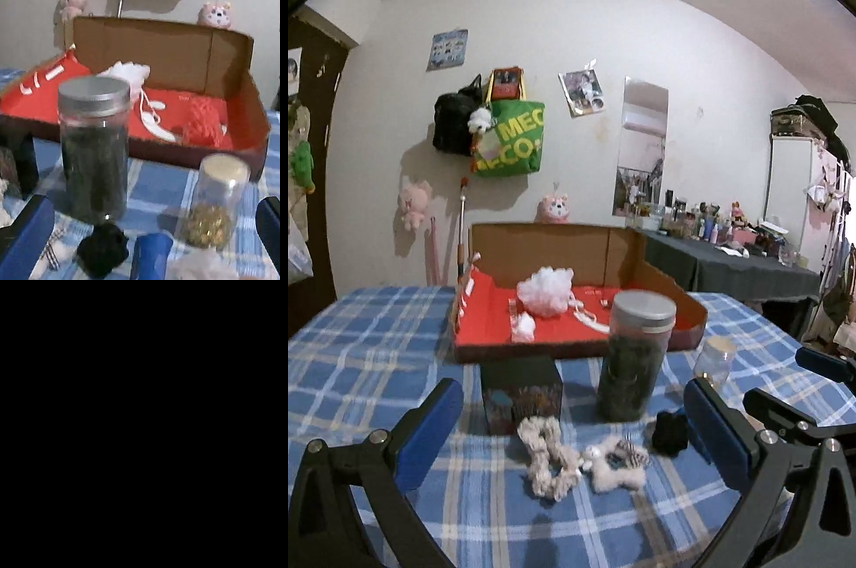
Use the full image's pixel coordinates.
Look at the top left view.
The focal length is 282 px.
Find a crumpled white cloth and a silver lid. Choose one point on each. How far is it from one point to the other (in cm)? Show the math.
Crumpled white cloth: at (201, 278), depth: about 18.5 cm
Silver lid: at (94, 96), depth: about 19.3 cm
Difference across the image: about 15.6 cm
Depth difference = 19.3 - 18.5 = 0.8 cm
Total distance = sqrt(difference across the image^2 + depth difference^2) = sqrt(15.6^2 + 0.8^2) = 15.6 cm
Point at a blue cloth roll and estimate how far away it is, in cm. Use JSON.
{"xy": [149, 272], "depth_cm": 18.8}
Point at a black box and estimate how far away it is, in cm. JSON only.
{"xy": [1, 156], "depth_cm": 23.6}
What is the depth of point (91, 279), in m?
0.192
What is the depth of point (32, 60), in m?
1.630
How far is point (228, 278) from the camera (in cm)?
18.4
